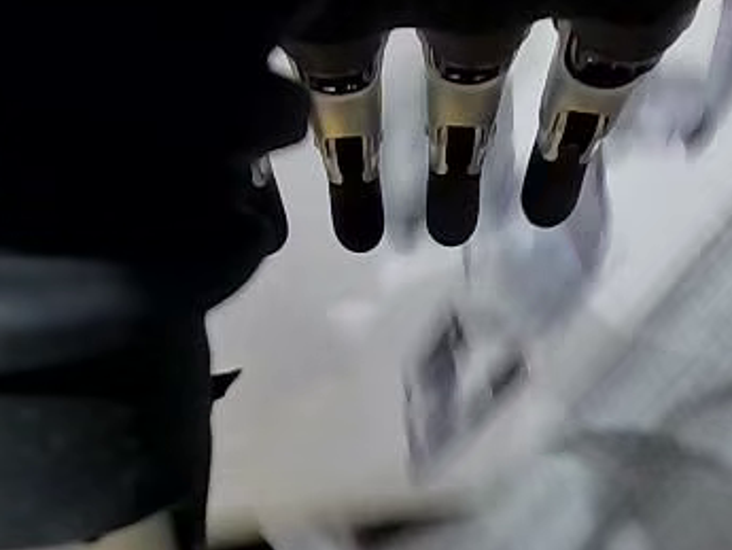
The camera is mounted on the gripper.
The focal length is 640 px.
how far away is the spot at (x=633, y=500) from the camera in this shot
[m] approximately 0.530 m
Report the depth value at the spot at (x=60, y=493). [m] approximately 0.065 m
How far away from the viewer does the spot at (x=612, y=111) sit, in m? approximately 0.123 m
